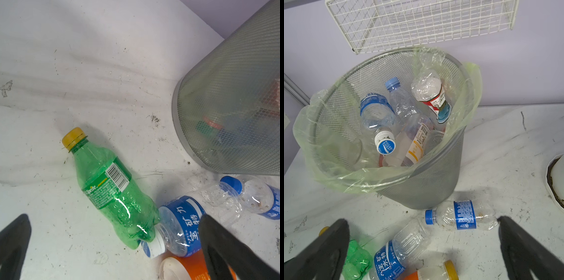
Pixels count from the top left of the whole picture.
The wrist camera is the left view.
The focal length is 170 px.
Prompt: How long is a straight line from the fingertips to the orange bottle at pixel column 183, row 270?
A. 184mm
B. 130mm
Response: A

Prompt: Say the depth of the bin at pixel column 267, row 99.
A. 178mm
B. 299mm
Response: A

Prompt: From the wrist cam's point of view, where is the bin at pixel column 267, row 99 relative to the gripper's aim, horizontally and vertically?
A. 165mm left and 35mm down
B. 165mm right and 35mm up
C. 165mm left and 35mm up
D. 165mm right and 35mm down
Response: B

